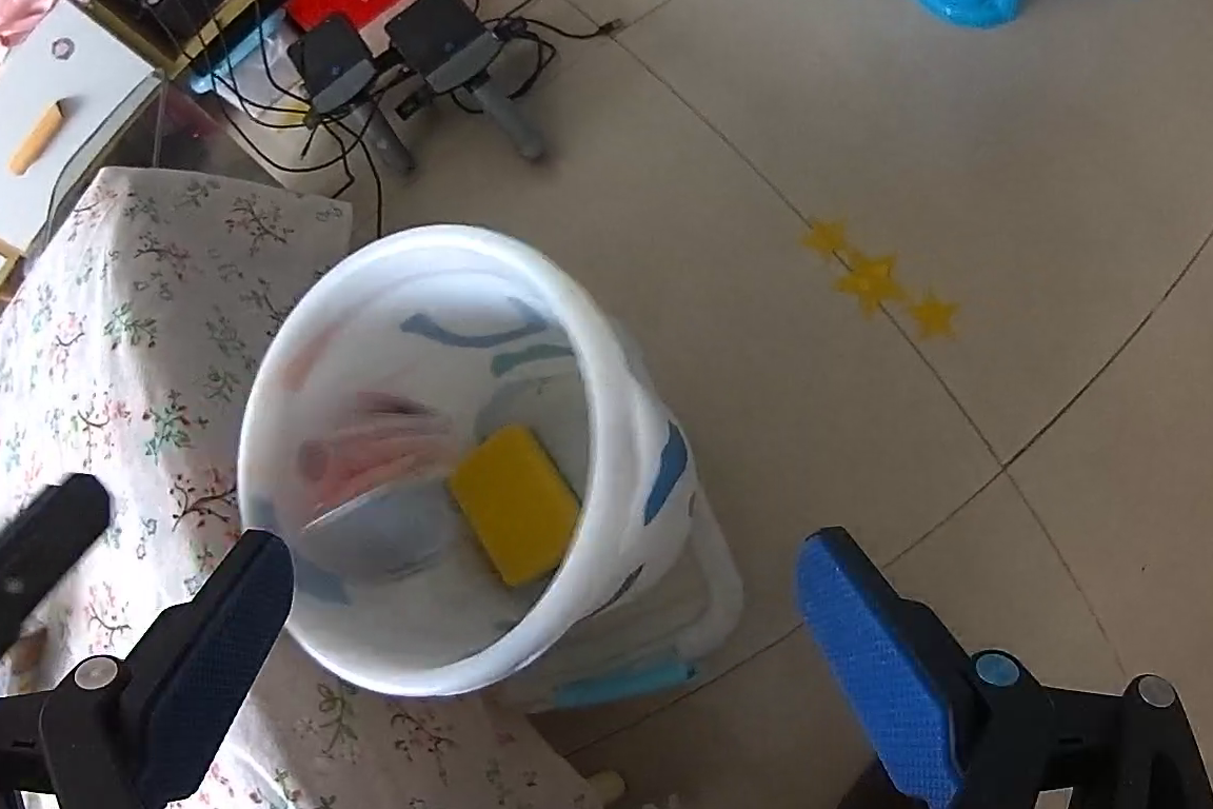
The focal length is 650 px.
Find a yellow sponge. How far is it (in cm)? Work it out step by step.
Position in the image: (510, 491)
Edges: (474, 530), (562, 477)
Apparent size = sqrt((562 - 474)^2 + (530 - 477)^2) = 103 px
True size: about 6.4 cm
Distance from the camera = focal length * true size / apparent size = 650 * 6.4 / 103 = 40.4 cm
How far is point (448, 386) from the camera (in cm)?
37.9
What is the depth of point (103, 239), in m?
0.379
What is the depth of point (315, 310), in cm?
28.8
